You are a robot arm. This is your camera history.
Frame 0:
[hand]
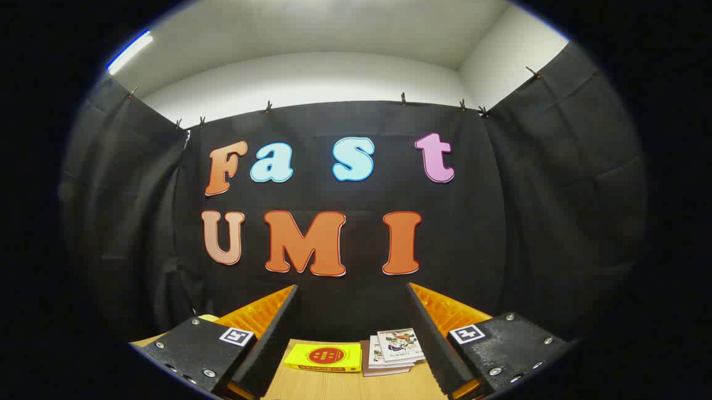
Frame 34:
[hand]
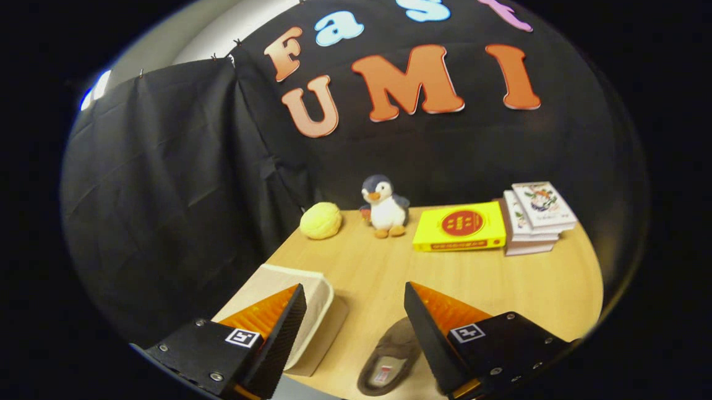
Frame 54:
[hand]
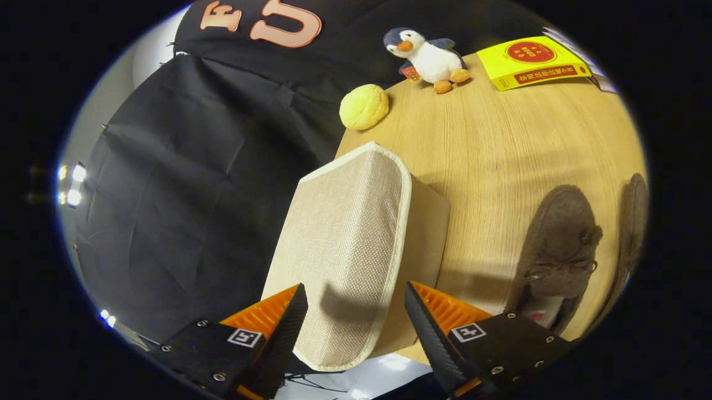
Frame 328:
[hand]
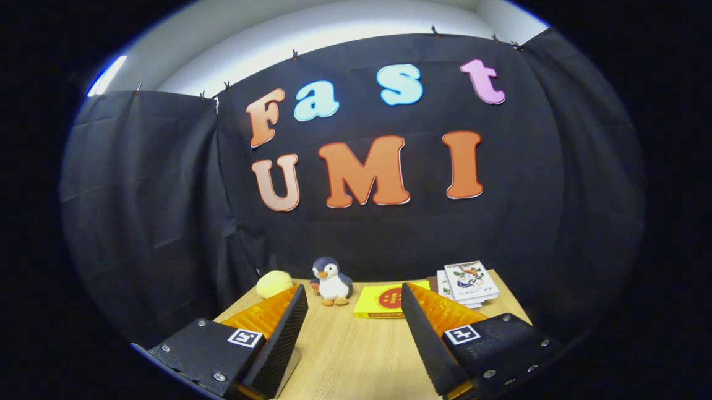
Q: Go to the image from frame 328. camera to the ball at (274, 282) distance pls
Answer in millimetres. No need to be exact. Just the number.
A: 738
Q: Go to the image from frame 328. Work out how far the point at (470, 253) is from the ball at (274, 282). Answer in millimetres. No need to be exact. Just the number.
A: 867
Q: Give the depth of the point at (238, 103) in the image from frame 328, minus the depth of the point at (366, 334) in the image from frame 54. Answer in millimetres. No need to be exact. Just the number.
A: 915
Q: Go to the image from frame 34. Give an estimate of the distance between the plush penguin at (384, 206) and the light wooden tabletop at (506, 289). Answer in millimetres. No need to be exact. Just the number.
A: 480
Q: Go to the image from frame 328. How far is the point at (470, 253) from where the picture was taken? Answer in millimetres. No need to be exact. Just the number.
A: 786
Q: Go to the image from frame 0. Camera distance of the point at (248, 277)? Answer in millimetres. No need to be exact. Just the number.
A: 842
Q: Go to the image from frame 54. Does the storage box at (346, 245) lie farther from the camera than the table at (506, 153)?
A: nope
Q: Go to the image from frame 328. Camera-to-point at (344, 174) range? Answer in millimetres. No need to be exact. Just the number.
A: 904
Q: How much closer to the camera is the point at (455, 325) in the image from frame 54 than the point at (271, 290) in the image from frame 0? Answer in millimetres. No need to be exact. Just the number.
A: 742
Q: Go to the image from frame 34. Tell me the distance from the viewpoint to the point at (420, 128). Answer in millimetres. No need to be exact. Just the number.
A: 710
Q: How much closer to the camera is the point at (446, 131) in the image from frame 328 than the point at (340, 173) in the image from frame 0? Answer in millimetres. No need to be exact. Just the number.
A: 203
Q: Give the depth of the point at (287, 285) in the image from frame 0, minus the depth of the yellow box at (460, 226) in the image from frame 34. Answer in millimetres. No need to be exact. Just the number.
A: 288
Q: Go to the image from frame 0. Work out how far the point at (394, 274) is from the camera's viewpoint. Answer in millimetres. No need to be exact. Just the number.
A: 812
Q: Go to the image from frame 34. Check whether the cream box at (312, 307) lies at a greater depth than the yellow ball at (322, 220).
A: nope
